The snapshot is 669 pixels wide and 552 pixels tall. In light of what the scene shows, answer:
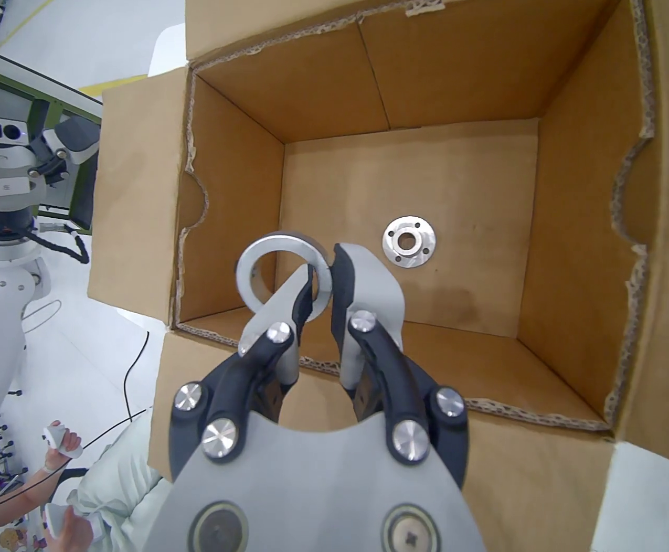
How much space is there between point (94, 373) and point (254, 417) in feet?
7.640

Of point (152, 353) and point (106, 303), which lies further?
point (152, 353)

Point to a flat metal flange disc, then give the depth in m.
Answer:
(407, 242), 0.285 m

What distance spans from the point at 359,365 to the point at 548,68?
0.251m

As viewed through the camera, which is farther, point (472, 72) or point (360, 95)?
point (360, 95)

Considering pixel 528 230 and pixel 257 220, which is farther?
pixel 257 220

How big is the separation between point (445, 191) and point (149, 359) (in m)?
1.743

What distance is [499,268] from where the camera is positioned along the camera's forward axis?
256mm

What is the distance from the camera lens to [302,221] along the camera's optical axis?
33.6 cm

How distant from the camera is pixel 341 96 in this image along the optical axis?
0.743 feet

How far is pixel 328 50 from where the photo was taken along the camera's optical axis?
17.2 centimetres

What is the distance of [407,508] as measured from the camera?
0.160 feet

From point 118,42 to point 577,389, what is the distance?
9.800ft

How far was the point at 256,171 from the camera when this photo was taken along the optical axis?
0.950 feet

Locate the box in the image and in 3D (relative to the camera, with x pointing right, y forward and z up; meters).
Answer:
(575,209), at (0.167, 0.164, 0.046)

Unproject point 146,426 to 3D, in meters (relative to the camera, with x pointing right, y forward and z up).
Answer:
(-0.534, 0.664, -0.428)

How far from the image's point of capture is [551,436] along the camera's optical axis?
0.118m

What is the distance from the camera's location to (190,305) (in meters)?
0.228

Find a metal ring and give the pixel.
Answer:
[258, 252]

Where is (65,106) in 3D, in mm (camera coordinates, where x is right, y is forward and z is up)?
(-1394, 1075, 878)
